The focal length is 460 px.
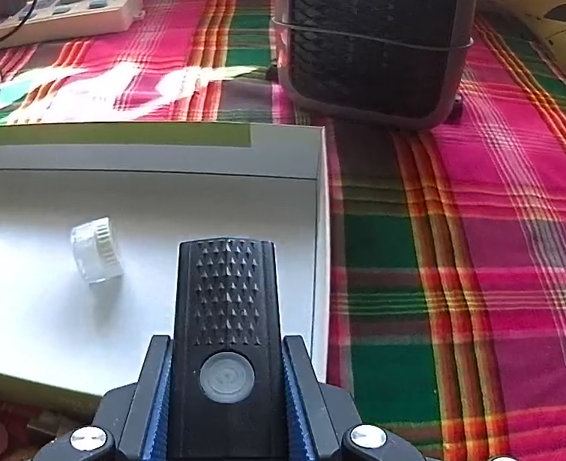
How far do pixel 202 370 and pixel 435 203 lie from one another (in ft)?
0.599

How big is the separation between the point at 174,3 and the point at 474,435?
1.551 feet

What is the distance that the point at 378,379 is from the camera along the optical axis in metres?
0.179

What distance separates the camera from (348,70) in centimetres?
25.9

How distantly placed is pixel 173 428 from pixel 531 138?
12.29 inches

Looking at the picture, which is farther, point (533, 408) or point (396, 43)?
point (396, 43)

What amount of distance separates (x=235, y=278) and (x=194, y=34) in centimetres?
33.6

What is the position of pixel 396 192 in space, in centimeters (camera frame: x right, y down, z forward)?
(6.4, -2.1, 25.3)

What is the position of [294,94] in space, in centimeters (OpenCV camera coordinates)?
(0.8, -8.6, 28.5)

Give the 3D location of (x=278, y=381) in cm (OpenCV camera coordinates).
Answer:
(0.0, 3.4, 10.2)

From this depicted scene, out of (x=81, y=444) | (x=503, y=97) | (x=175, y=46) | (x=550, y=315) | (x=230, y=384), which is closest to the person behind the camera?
(x=81, y=444)

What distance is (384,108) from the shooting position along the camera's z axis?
268 millimetres

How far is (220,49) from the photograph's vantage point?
14.46 inches

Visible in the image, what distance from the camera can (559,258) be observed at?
8.89 inches

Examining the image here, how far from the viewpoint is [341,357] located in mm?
185

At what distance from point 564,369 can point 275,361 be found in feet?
0.518

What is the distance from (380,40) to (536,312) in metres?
0.164

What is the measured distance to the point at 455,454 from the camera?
157 mm

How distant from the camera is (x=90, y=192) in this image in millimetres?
241

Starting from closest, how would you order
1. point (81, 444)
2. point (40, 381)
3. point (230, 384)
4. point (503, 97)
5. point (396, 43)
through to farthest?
1. point (81, 444)
2. point (230, 384)
3. point (40, 381)
4. point (396, 43)
5. point (503, 97)

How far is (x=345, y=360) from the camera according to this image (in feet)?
0.606

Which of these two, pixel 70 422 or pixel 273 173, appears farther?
pixel 273 173

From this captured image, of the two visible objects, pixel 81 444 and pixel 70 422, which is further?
pixel 70 422
